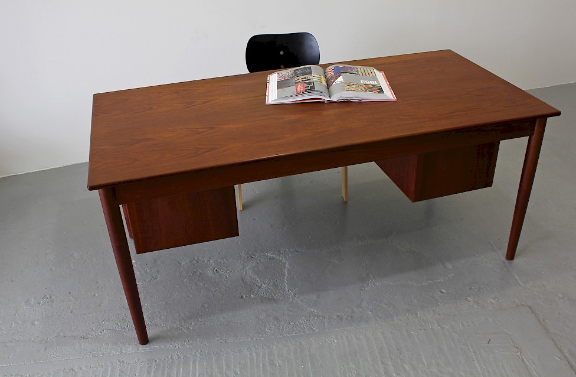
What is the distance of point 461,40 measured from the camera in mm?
3625

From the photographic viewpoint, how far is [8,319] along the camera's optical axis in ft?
6.82

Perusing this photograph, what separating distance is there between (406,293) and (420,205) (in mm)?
656

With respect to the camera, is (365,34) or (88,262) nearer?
(88,262)

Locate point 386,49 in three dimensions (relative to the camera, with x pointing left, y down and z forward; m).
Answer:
(-0.65, -0.91, 3.51)

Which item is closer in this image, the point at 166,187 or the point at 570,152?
the point at 166,187

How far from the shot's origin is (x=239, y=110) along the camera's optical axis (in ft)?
6.56

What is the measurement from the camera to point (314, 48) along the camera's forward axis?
2611 mm

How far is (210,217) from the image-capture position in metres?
1.93

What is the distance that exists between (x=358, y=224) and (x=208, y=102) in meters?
0.92

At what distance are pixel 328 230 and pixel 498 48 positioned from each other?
6.92 ft

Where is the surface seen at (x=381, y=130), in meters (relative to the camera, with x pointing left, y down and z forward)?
(-0.31, -0.19, 1.78)

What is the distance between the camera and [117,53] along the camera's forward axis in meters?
3.08

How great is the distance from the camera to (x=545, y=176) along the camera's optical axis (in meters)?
2.77

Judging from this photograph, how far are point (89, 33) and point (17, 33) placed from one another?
0.37 metres

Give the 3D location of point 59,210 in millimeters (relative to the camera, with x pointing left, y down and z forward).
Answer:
(1185, 112, 2781)

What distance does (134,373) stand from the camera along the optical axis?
1822 millimetres

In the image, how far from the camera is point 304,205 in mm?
2686

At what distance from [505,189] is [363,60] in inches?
38.6

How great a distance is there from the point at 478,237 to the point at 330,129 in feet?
3.27

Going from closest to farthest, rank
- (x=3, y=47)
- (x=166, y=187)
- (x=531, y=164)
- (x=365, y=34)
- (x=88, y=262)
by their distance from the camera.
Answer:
(x=166, y=187) < (x=531, y=164) < (x=88, y=262) < (x=3, y=47) < (x=365, y=34)

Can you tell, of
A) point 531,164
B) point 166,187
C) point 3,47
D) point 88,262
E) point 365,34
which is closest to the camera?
point 166,187

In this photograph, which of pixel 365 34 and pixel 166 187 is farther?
pixel 365 34
